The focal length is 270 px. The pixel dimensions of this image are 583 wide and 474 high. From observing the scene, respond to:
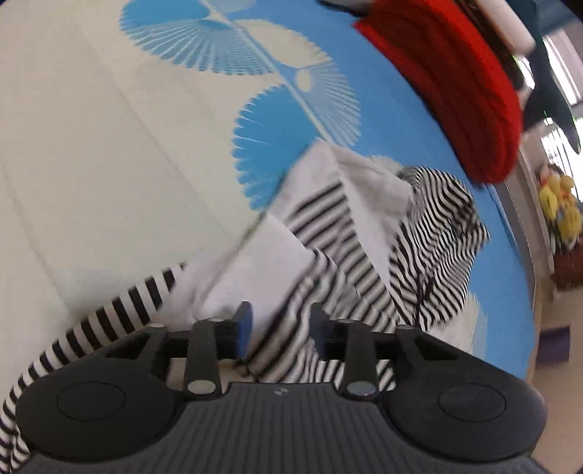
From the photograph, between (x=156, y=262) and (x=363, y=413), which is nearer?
(x=363, y=413)

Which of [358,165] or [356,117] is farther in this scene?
[356,117]

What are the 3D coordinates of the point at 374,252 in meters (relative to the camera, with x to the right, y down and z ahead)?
(0.112, 0.010, 0.330)

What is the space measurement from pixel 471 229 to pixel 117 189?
580 millimetres

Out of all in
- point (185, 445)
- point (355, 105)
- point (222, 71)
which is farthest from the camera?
point (355, 105)

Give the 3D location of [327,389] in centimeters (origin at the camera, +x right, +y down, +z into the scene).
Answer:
(1.1, 3.6, 6.0)

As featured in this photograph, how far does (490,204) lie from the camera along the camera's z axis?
26.45 inches

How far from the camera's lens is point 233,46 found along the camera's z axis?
0.302 metres

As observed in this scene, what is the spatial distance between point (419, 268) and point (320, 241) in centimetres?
19.8

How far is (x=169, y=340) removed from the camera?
0.283 feet

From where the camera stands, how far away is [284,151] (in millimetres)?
303

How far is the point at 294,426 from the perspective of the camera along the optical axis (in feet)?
0.156

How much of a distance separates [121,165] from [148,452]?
9.42 inches

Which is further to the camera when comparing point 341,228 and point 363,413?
point 341,228

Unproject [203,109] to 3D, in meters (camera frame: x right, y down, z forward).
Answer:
(-0.089, -0.147, 0.261)

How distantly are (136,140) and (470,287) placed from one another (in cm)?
63.0

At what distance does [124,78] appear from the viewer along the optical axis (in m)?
0.218

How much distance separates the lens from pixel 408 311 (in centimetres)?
34.4

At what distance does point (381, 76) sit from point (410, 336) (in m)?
0.594

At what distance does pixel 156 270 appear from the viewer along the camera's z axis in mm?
209

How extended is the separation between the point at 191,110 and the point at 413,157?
405 millimetres

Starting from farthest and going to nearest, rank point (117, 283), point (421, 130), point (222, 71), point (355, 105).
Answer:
point (421, 130) > point (355, 105) > point (222, 71) > point (117, 283)

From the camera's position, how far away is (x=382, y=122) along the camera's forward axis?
16.99 inches
